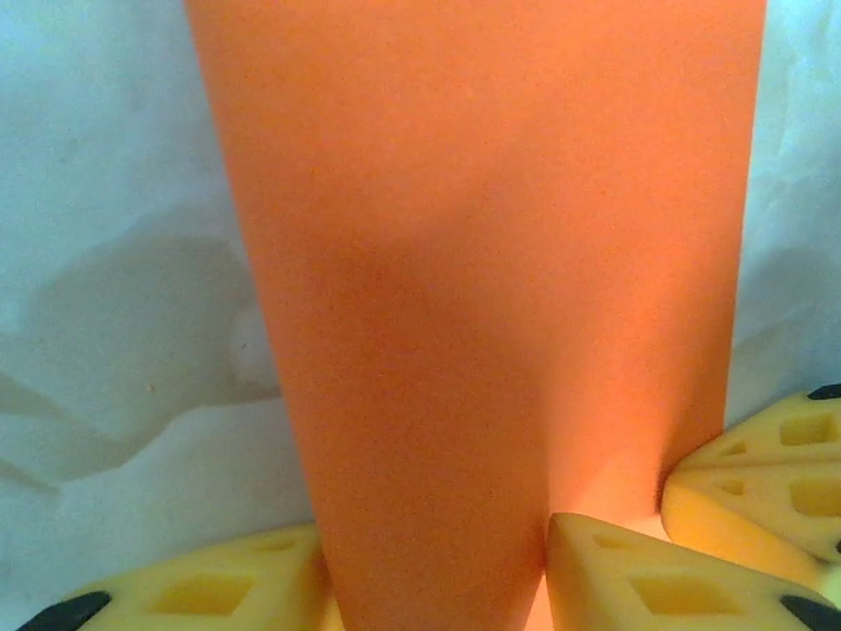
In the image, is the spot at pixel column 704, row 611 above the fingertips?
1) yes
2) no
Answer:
2
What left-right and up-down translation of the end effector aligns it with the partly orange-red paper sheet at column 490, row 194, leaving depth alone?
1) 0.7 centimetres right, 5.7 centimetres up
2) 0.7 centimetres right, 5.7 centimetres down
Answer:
1
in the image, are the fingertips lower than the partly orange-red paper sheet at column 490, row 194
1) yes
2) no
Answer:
1
